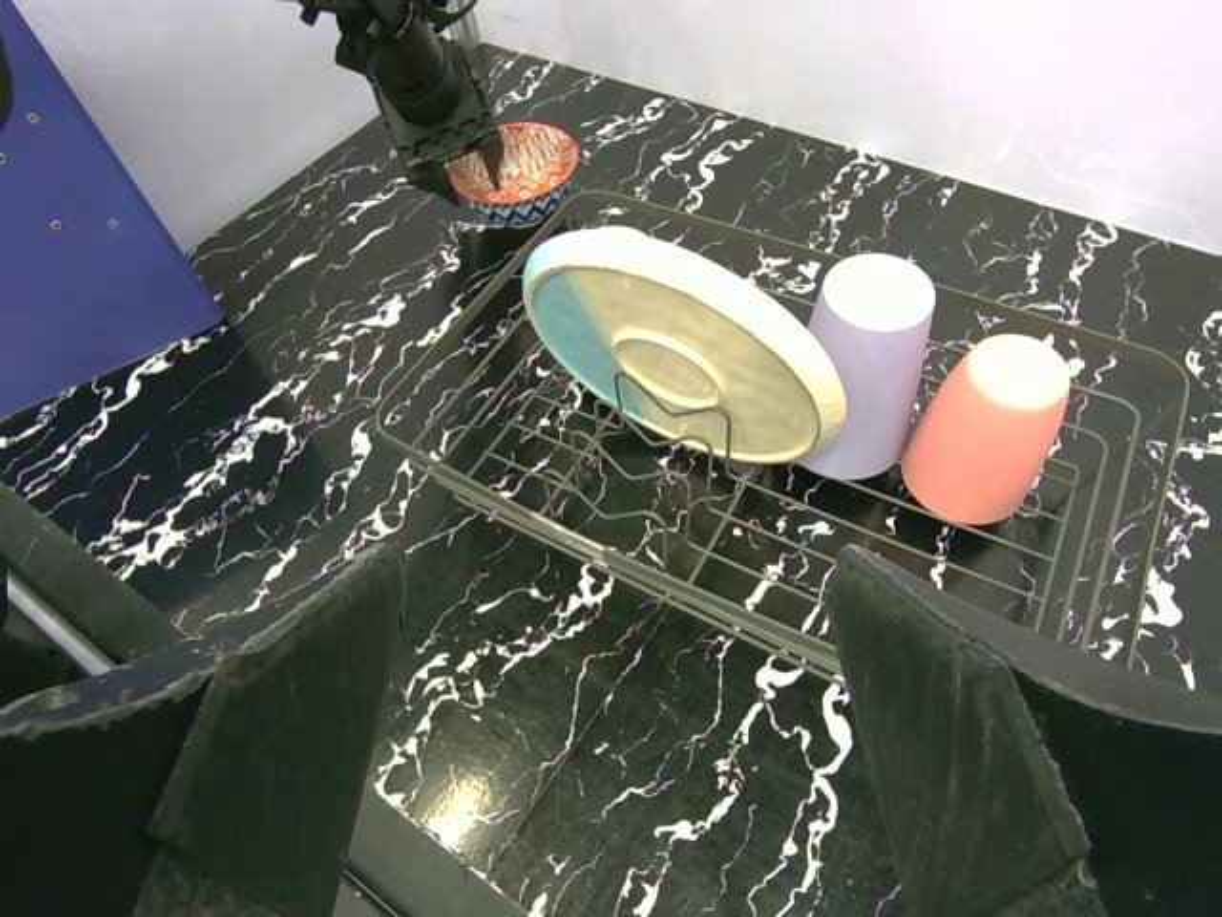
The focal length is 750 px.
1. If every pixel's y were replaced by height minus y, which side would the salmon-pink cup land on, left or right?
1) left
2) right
2)
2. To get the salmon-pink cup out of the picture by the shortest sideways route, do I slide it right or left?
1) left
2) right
2)
